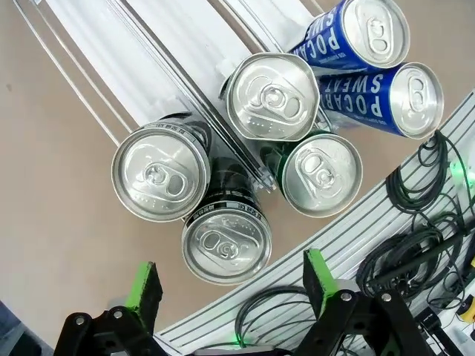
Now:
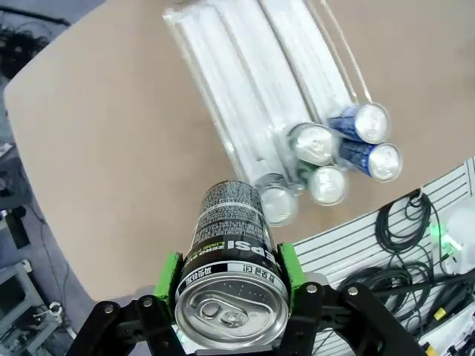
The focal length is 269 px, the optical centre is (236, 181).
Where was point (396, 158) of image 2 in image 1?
[432, 88]
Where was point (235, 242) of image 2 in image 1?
moved
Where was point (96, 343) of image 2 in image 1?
on the gripper
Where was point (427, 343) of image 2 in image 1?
[470, 296]
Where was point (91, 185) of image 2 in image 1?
[13, 247]
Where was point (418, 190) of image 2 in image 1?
hidden
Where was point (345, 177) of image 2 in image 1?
[352, 149]
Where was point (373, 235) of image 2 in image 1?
[387, 197]
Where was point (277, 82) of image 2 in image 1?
[188, 23]
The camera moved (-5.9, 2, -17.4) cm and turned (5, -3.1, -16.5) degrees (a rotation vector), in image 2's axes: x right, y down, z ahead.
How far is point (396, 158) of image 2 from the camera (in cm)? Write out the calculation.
In image 1: (432, 88)
Lens distortion: too large to triangulate
Depth by eye: about 31.1 cm
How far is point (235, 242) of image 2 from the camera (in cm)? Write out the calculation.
In image 1: it moved, so can't triangulate
Depth by eye: about 12.5 cm
